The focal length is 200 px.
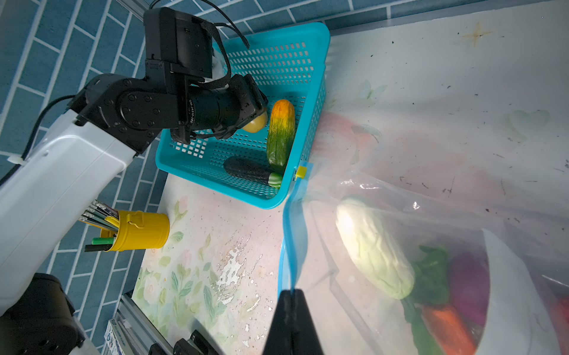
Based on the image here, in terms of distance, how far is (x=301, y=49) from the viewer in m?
0.33

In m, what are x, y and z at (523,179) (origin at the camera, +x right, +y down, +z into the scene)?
(0.278, -0.008, 0.238)

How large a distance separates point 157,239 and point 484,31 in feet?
2.47

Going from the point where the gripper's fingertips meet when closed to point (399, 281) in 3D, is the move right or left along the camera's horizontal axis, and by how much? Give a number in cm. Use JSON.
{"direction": "right", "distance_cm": 14.8}

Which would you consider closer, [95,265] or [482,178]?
[482,178]

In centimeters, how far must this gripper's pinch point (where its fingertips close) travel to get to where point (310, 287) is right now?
26.9

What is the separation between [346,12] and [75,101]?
43.9 centimetres

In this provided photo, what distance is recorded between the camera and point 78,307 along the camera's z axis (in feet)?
1.72

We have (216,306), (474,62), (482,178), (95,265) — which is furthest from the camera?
(95,265)

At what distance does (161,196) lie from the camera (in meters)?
0.65

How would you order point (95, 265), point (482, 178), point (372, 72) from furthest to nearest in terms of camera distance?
point (95, 265) > point (372, 72) > point (482, 178)

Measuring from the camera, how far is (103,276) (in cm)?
55.8

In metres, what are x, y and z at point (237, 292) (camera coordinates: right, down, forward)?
(-0.104, 0.202, 0.405)

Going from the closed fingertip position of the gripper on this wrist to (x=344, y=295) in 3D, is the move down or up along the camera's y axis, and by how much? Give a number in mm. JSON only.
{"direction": "down", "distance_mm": 108}

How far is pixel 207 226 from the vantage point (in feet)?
1.58

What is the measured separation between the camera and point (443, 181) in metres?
0.28

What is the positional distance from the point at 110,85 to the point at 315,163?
286 mm

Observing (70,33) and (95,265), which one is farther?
(95,265)

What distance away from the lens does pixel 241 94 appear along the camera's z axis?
1.043 feet

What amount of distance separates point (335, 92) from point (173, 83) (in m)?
0.27

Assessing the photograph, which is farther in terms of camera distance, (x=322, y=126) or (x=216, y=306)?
(x=216, y=306)

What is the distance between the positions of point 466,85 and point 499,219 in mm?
175

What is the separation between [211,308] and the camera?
1.414 ft

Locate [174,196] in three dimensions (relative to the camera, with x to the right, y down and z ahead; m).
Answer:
(-0.326, 0.030, 0.567)

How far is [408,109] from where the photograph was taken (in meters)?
0.31

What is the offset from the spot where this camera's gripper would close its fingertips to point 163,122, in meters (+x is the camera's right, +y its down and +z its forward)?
(-0.130, -0.113, 0.114)

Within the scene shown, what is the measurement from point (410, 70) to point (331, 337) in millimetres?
411
